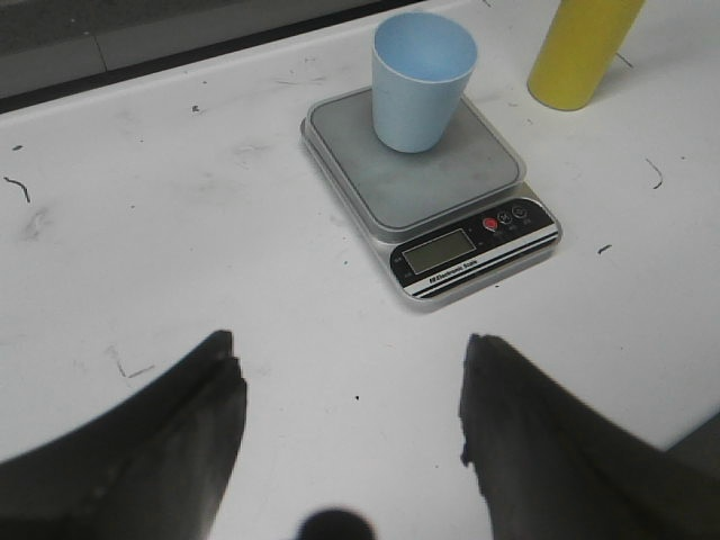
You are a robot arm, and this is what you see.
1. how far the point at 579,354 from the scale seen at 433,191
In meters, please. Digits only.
0.160
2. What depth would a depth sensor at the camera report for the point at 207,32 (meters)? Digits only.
0.530
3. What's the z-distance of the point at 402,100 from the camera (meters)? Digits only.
0.388
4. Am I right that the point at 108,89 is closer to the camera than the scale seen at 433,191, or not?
no
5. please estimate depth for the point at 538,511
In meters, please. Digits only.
0.086
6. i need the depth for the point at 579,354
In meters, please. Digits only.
0.400
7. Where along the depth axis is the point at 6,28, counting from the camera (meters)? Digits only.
0.425
